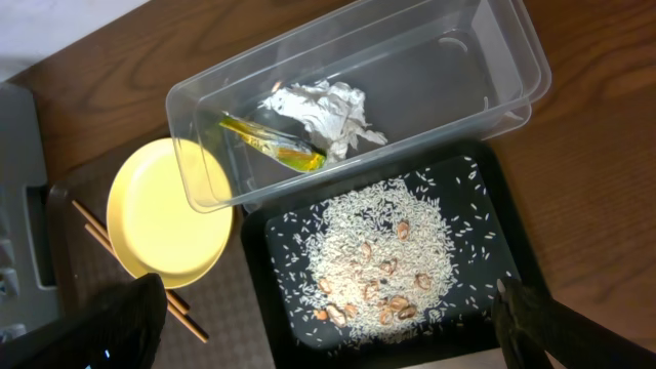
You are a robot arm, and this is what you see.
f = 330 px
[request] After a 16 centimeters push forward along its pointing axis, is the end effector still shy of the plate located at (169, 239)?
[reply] Yes
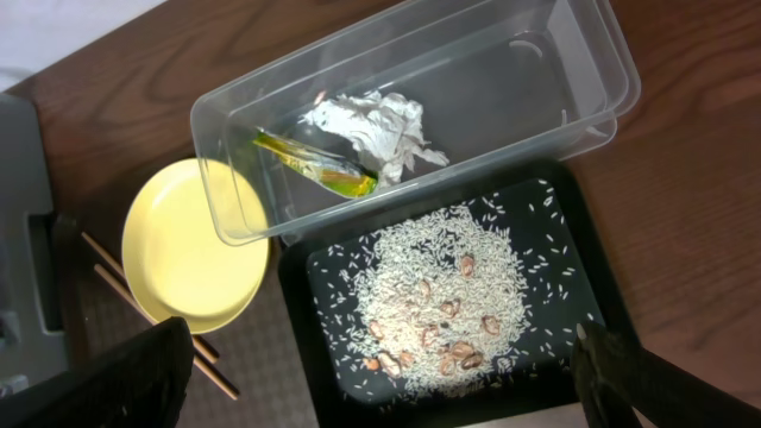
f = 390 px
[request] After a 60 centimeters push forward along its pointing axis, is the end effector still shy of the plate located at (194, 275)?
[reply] No
